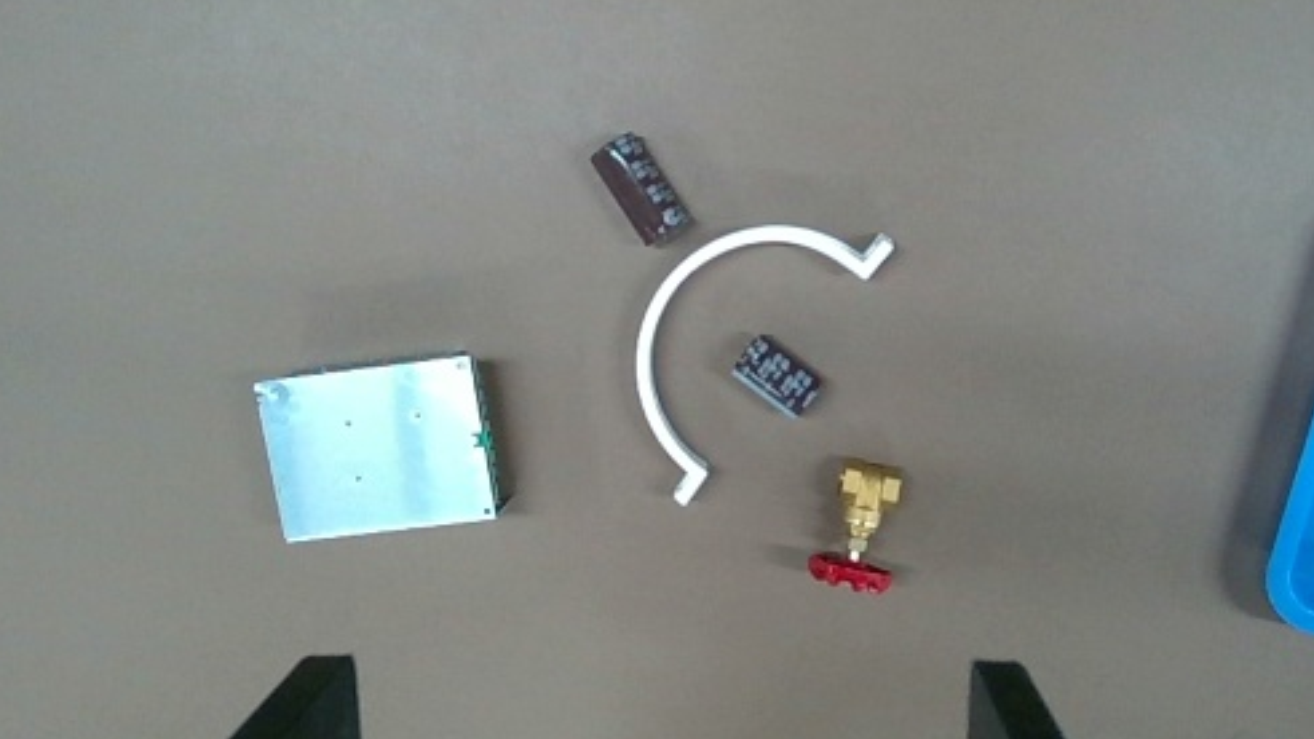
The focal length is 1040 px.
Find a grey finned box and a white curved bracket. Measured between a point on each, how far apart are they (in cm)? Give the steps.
Grey finned box: pixel (378, 448), depth ~ 60.4 cm
White curved bracket: pixel (777, 234), depth ~ 60.7 cm
Offset in the image plane ~ 26.4 cm
Depth offset = 60.7 - 60.4 = 0.3 cm
Total distance = sqrt(offset in the image plane**2 + depth offset**2) = sqrt(26.4**2 + 0.3**2) = 26.4 cm
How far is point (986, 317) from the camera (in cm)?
62.3
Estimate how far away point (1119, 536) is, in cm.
64.0
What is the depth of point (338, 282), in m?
0.628
